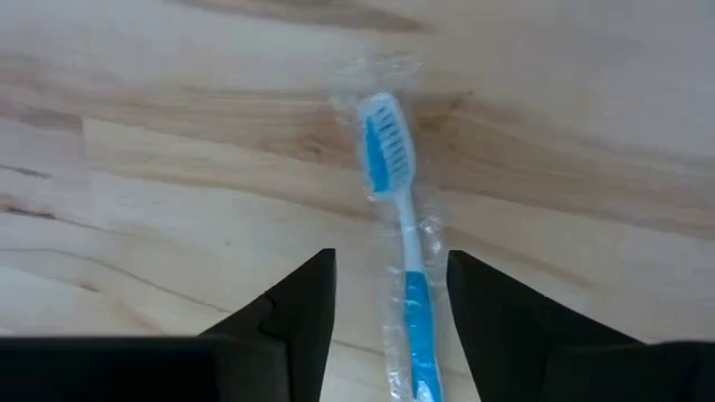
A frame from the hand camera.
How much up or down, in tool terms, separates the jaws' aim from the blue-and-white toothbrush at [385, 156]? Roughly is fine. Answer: up 1 inch
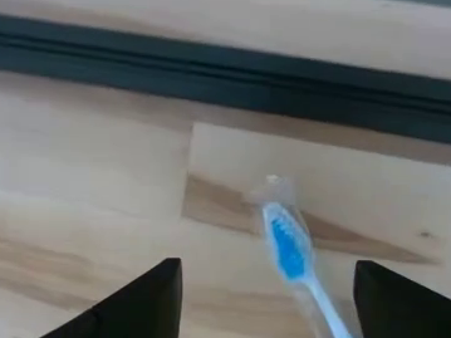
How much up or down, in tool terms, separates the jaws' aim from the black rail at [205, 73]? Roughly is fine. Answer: up 2 inches
